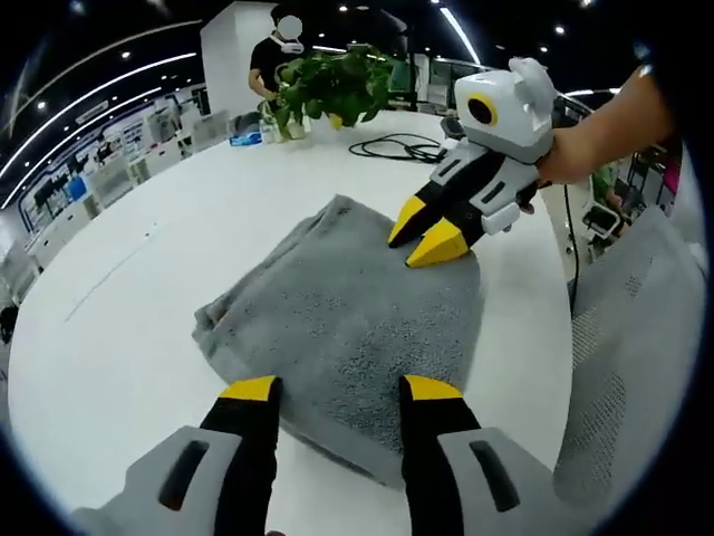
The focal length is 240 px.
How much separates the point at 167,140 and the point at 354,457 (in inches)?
137.63

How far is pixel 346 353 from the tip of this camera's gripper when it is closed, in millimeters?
7

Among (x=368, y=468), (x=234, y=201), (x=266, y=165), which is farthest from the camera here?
(x=266, y=165)

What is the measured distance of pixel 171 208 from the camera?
1.218 feet

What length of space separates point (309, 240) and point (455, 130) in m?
0.693

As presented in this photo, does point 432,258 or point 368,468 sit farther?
point 432,258

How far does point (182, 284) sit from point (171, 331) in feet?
0.209

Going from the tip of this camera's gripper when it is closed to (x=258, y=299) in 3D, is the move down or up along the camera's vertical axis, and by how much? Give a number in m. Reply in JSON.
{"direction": "up", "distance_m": 0.032}

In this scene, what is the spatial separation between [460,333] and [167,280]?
302 millimetres

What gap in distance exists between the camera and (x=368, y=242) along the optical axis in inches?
7.83

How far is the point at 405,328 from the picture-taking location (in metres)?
0.141

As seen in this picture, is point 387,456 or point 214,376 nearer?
point 387,456

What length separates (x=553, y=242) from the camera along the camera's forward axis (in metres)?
0.261

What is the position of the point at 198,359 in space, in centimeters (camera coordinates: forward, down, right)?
(15.6, 7.0, -12.5)

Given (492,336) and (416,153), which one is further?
(416,153)

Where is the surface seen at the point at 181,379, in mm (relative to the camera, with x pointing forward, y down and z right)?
(141, 85, -137)

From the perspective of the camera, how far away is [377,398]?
0.111 m

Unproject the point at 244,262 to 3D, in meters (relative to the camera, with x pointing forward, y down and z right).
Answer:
(0.239, -0.011, -0.115)

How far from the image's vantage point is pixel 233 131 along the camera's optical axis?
0.698 meters

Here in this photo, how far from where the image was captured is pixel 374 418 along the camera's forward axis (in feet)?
0.339

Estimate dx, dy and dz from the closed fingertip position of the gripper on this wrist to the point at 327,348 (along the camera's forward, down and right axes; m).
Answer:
(0.007, -0.007, -0.011)

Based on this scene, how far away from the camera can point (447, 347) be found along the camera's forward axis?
0.132 metres

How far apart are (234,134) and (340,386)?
0.930m

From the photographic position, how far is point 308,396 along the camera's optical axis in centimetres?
11.1

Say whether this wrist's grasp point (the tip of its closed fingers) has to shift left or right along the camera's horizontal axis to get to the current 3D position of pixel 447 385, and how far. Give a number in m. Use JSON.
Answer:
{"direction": "right", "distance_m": 0.047}

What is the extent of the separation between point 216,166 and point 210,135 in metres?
2.226

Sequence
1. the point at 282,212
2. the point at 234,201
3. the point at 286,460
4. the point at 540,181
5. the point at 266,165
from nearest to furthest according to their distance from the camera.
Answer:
1. the point at 286,460
2. the point at 540,181
3. the point at 282,212
4. the point at 234,201
5. the point at 266,165
